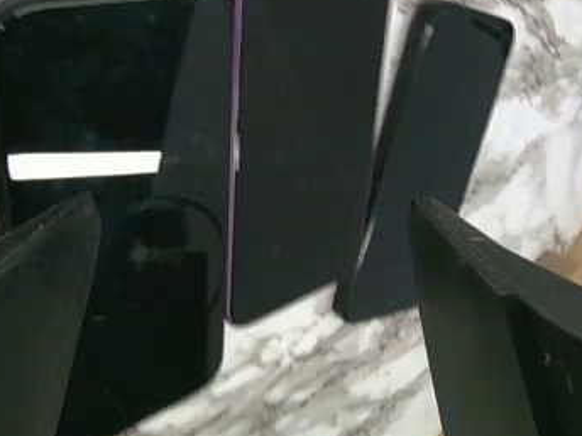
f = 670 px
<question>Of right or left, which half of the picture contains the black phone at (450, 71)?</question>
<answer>Right</answer>
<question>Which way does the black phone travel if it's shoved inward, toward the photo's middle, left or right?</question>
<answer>Left</answer>
